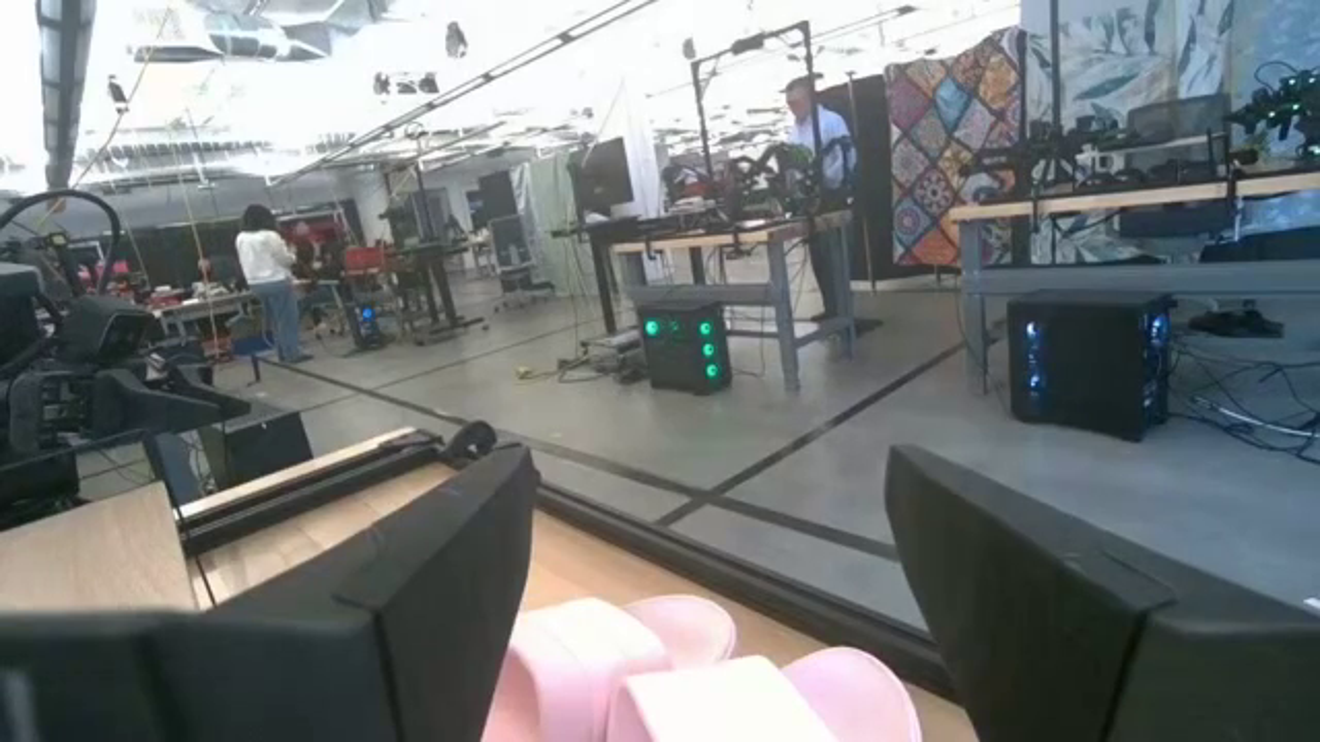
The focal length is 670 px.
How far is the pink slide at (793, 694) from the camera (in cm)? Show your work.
Real size: about 12.6 cm
Endpoints: (619, 694), (906, 694)
Size in the image = 906 - 619 = 287 px
Distance = focal length * real size / size in the image = 670 * 12.6 / 287 = 29.4 cm
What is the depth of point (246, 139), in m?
4.500
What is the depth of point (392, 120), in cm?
480.3
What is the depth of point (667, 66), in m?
4.115
